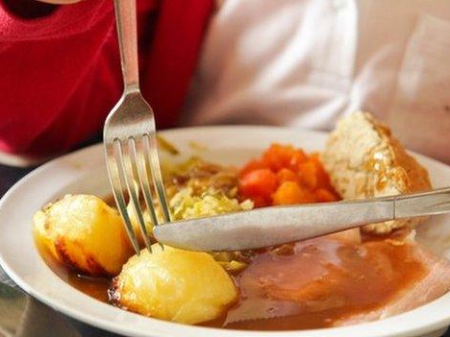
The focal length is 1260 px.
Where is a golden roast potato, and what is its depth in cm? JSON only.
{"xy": [173, 285], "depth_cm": 51.2}
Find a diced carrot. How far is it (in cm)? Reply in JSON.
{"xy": [259, 182], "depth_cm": 62.4}
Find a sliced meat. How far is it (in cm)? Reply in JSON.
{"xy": [338, 283], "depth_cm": 54.2}
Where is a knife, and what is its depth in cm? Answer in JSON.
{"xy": [303, 222], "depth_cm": 54.3}
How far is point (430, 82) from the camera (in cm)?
69.8
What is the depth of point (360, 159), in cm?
62.0
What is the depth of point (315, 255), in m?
0.562
